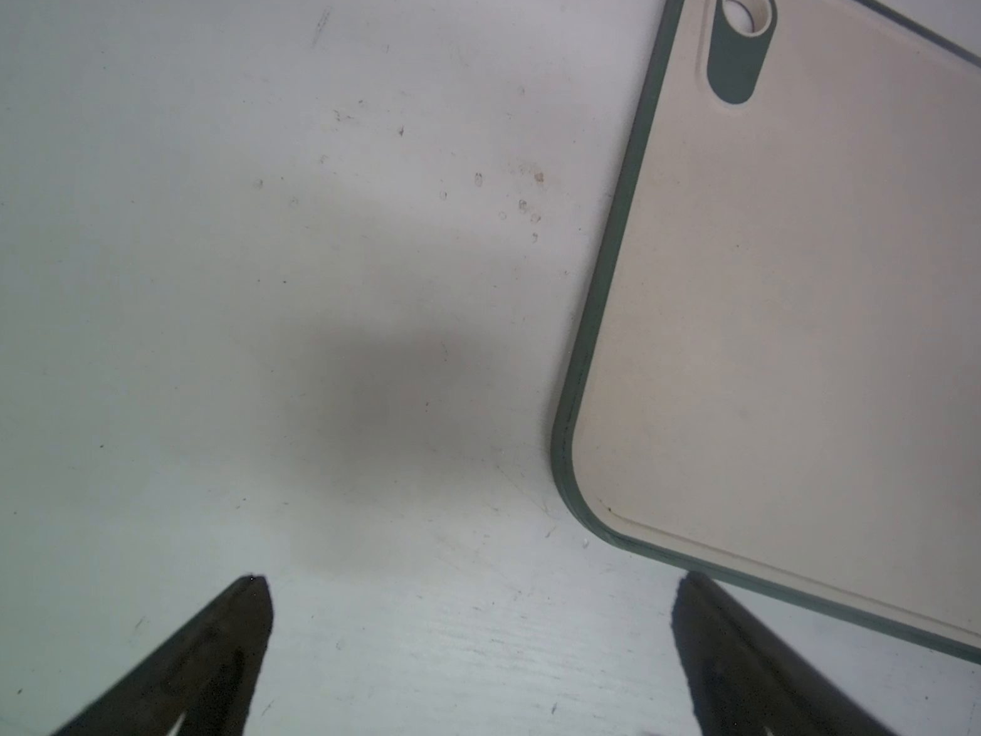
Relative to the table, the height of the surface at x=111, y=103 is 0.0 centimetres.
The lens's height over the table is 17.0 centimetres.
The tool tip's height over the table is 7.1 centimetres.
